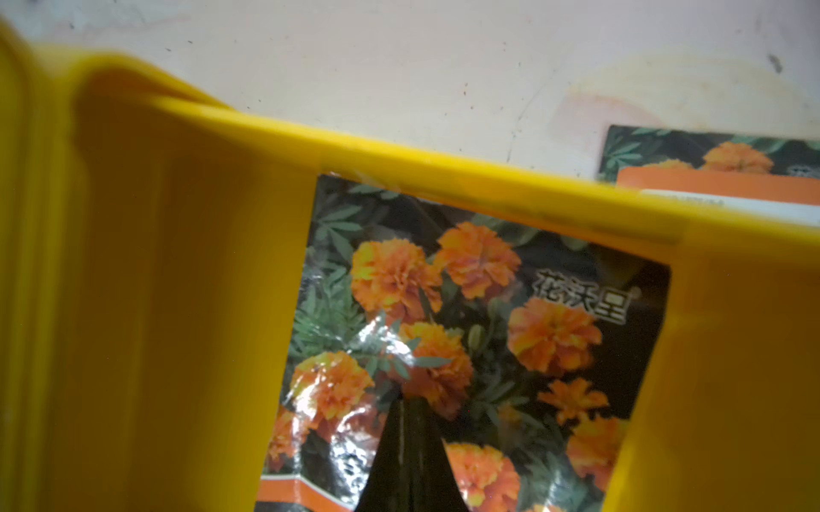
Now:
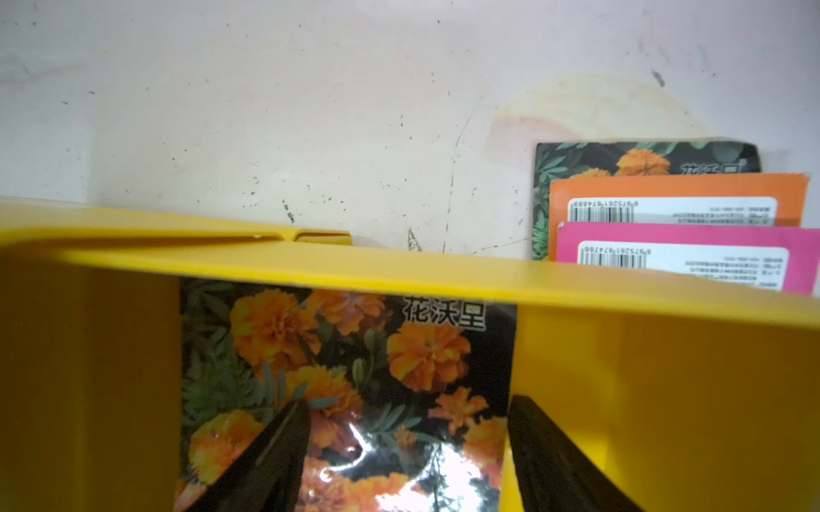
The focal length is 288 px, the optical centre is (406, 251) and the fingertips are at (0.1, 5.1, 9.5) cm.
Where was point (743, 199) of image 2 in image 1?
out of view
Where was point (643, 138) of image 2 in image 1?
[742, 131]
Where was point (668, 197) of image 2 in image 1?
[767, 200]
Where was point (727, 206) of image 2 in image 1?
out of view
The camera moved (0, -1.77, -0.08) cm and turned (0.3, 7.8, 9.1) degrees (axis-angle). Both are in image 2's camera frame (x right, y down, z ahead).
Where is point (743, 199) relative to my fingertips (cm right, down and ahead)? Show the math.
Match in image 1: out of view, so can't triangulate
Depth ~ 14.5 cm
Right of the camera ~ 17.1 cm
Down from the camera ~ -2.4 cm
From the fingertips = (right, down, depth) - fingertips = (17.1, -2.4, 14.5) - (0.1, 5.1, 9.5) = (17.0, -7.5, 5.0) cm
Would the fingertips close on that exact spot? no
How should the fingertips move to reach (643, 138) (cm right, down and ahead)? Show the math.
Match in image 1: (742, 131)
Lens distortion: small
Without the rotation = (742, 131) rotated by (-0.3, -7.8, -9.1) degrees = (642, 106)
Shift in y = 106 - 138 = -32 px
Pixels from centre = 106 - 251 = -145 px
Depth = (focal length * move down - pixels from centre * move ahead) / shift = (288 * (-1.77) - (-145) * (-0.08)) / (-32) = (-509.76 - 11.6) / (-32) = -521.36 / (-32) = 16.3 cm
Right of the camera ~ 13.5 cm
Down from the camera ~ -6.0 cm
From the fingertips = (right, down, depth) - fingertips = (13.5, -6.0, 16.3) - (0.1, 5.1, 9.5) = (13.4, -11.1, 6.8) cm
Would the fingertips close on that exact spot? no
